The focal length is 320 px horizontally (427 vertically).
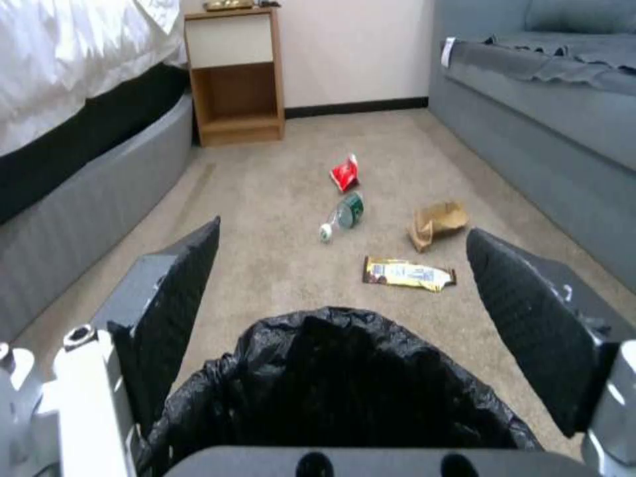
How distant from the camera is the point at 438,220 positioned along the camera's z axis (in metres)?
0.854

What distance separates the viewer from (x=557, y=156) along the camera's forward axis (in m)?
0.845

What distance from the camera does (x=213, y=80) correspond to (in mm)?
1713

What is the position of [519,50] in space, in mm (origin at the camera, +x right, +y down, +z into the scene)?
(625, -438, 999)

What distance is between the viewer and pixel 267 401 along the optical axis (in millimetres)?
237

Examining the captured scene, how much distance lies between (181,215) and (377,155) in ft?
2.594

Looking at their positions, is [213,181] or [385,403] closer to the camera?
[385,403]

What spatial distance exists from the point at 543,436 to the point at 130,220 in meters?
1.066

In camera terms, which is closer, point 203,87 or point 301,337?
point 301,337

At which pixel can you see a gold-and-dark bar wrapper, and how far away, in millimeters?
[409,273], 759 millimeters

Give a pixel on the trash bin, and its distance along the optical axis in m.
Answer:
(331, 391), 0.245 m

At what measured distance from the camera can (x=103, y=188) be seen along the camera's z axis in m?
0.868

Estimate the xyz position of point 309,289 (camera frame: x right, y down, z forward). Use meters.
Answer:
(-0.019, 0.088, 0.749)

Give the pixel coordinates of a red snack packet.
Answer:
(345, 173)

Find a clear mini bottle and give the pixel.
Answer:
[344,215]

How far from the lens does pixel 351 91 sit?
1826 mm

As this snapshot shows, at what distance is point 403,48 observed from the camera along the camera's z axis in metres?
1.757

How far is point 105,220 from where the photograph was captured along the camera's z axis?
0.883 meters

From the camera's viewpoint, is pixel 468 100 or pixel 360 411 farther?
pixel 468 100

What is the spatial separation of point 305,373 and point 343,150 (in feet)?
4.081

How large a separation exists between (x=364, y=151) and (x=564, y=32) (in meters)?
0.871
